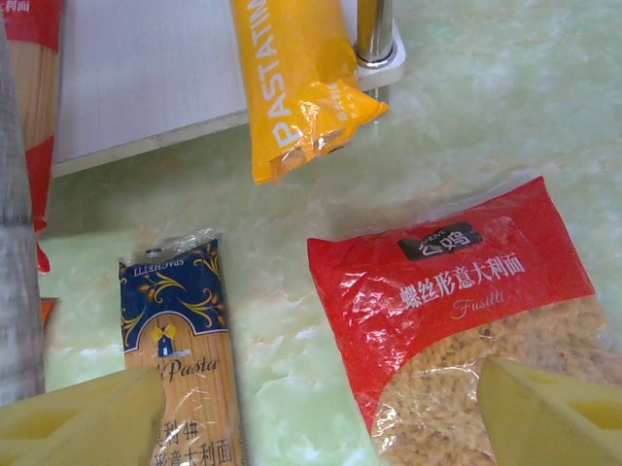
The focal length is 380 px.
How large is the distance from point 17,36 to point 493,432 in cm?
38.9

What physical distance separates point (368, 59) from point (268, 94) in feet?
0.262

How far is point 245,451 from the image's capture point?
0.861 feet

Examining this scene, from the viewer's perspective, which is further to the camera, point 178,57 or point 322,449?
point 178,57

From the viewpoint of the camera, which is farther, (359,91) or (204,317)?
(204,317)

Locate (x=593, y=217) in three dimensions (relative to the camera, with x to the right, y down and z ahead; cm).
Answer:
(20.4, -1.1, 27.3)

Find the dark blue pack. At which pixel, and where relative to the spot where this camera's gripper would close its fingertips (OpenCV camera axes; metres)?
(174,329), offset (-0.100, 0.031, 0.174)

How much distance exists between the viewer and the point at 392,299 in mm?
226

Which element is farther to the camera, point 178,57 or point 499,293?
point 178,57

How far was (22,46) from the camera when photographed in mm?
287

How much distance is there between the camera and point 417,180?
11.90 inches

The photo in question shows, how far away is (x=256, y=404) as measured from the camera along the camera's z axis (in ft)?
0.888

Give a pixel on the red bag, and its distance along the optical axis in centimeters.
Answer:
(457, 311), 21.1 centimeters

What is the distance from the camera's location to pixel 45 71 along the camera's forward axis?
289 millimetres

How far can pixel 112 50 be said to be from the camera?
0.306 m

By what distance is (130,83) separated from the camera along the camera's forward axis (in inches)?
11.55

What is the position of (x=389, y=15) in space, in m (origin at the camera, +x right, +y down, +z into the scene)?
(0.046, -0.134, 0.231)

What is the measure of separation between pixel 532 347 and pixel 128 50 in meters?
0.359

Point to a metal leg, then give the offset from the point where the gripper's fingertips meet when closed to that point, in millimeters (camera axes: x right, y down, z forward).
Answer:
(375, 30), offset (37, -165, 144)

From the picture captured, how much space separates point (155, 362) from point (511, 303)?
0.231m
